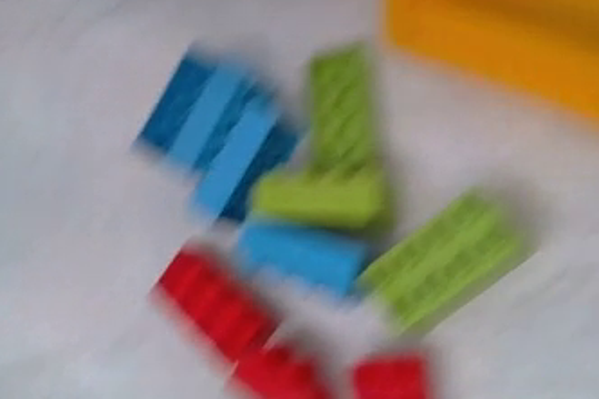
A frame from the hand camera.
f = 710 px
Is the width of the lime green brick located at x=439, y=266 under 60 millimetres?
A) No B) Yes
B
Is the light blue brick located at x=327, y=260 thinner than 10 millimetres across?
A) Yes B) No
B
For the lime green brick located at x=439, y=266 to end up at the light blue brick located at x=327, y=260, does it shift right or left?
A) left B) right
A
